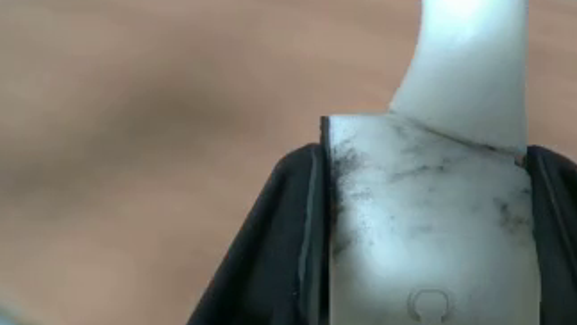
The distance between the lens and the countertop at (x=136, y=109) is 73.0 cm.
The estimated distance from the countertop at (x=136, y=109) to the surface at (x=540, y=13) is 49.8 cm.
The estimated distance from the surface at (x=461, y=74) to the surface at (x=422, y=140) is 1.9 cm.
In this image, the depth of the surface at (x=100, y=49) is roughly 84.4 cm.
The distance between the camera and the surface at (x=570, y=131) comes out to 55.0 cm.
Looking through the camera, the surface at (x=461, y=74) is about 13.9 cm away.
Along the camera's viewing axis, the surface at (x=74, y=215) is 62.8 cm out.
